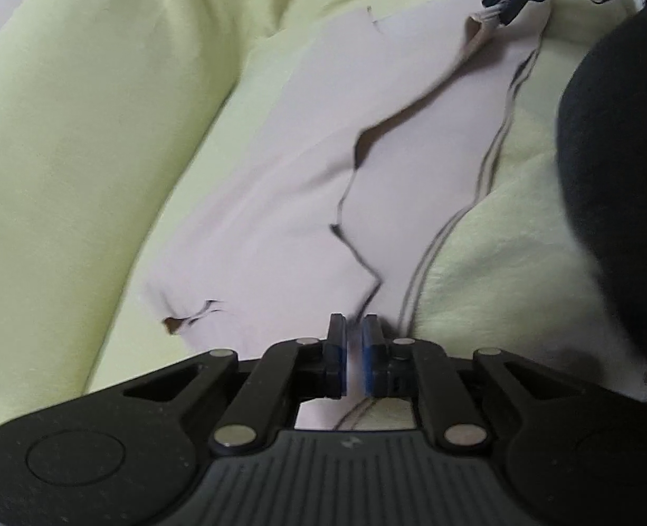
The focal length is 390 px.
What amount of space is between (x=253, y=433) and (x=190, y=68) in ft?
2.359

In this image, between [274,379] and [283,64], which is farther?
[283,64]

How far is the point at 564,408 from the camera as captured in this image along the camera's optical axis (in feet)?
0.204

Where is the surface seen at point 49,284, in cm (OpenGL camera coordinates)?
(-46.1, -4.8, -54.0)

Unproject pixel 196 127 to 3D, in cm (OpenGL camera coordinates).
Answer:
(-23.6, 24.2, -65.6)

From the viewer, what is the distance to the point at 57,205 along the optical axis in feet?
1.757

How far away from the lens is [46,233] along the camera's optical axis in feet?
1.735

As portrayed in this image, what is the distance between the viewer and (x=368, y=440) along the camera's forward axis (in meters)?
0.063

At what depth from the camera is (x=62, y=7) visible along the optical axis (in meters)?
0.472

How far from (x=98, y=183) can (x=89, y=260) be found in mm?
129

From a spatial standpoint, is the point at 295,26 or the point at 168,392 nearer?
the point at 168,392

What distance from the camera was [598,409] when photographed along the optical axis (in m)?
0.059

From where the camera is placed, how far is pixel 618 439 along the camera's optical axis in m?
0.050

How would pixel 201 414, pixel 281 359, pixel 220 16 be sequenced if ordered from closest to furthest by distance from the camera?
pixel 201 414
pixel 281 359
pixel 220 16

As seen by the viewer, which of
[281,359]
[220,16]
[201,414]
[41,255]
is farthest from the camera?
[220,16]

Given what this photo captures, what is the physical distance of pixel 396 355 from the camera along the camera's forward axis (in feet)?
0.337

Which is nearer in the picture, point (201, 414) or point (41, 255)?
point (201, 414)

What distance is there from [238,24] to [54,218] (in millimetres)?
519

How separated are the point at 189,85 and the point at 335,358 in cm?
67.6

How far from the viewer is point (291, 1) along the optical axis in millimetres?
687

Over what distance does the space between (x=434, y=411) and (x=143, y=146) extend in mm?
672

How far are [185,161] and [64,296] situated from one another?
32.4 cm

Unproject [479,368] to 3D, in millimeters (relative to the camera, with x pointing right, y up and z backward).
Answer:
(37, -26, -87)
